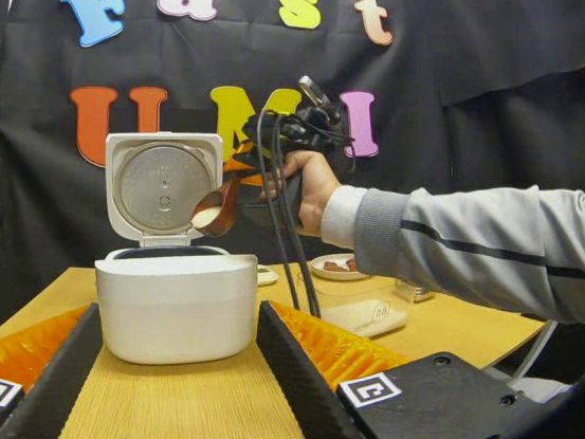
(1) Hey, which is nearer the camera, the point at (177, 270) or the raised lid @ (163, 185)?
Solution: point at (177, 270)
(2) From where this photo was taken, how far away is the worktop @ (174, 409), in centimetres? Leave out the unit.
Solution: 31.7
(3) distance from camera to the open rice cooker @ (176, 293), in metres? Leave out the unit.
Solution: 0.384
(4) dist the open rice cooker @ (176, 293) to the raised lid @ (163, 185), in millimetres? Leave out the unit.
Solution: 303
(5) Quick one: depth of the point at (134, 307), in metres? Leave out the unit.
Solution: 0.367
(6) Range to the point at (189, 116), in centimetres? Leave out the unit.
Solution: 99.4
